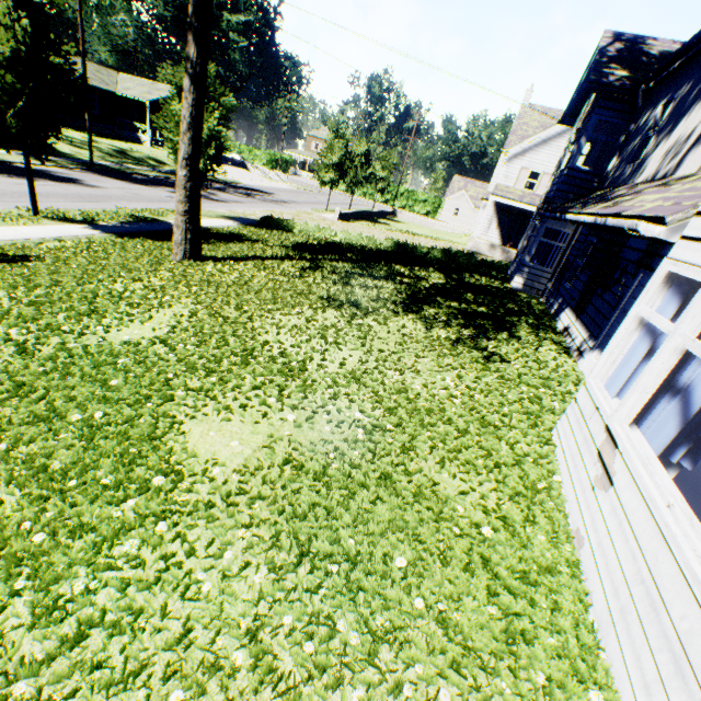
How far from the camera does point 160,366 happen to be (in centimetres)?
498

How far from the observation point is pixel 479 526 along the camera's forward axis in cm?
330

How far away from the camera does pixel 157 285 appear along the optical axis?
8195 mm

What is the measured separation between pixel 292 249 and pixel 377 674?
45.3 feet

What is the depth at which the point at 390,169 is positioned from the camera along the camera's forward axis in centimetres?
4269

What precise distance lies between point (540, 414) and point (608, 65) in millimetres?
13056

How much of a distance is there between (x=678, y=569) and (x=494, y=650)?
4.19 ft

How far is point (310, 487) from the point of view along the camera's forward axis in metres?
3.54

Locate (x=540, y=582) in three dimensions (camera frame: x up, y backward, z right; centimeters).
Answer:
(-190, -288, 156)

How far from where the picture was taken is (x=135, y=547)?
2.67 m

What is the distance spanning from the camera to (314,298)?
8719mm

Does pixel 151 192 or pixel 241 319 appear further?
pixel 151 192

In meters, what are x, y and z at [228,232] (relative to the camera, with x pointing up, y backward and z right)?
(5.39, -16.03, -5.59)

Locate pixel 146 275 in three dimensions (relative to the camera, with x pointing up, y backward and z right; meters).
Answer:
(1.88, -8.79, -5.12)

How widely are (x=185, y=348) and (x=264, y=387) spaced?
158 cm

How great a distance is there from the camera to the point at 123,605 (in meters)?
2.30

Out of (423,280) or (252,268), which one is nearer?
(252,268)

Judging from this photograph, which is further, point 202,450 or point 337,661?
point 202,450

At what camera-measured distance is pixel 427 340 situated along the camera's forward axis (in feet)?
24.3

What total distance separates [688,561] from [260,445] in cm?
357

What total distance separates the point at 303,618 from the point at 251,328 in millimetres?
4933

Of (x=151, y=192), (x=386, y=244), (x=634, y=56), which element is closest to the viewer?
(x=634, y=56)

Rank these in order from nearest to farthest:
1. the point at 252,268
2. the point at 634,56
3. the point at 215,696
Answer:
the point at 215,696 → the point at 252,268 → the point at 634,56
